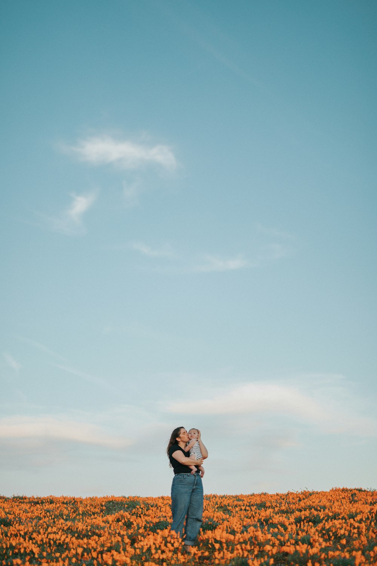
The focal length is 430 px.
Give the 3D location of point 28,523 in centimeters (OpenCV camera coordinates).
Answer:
(-447, 671, 1216)

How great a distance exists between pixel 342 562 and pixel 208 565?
95.1 inches

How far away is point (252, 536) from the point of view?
9.85 m

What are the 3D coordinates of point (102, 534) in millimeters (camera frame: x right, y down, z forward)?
(-2085, 6073, 10523)

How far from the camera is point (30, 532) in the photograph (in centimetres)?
1084

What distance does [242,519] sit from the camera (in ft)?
39.8

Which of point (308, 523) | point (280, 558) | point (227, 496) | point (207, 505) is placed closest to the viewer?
point (280, 558)

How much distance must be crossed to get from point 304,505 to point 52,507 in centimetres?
871

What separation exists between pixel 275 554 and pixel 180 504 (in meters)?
2.07

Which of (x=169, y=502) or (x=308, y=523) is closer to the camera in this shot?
(x=308, y=523)

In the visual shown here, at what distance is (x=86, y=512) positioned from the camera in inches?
567

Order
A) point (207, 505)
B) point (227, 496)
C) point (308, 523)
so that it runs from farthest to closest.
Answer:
point (227, 496) > point (207, 505) > point (308, 523)

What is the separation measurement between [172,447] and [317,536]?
3.77m

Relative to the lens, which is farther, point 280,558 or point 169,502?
point 169,502

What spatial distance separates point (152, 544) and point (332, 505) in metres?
7.46

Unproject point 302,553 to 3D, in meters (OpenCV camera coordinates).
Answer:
(2.17, 5.15, 8.28)

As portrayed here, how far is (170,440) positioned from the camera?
30.7 feet

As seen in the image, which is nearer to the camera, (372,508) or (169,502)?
(372,508)

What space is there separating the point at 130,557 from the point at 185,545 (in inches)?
47.6

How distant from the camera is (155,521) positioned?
11938mm

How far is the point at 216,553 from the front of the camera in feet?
26.3

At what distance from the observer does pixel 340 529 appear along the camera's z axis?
34.4 ft

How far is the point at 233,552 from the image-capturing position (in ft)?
27.2
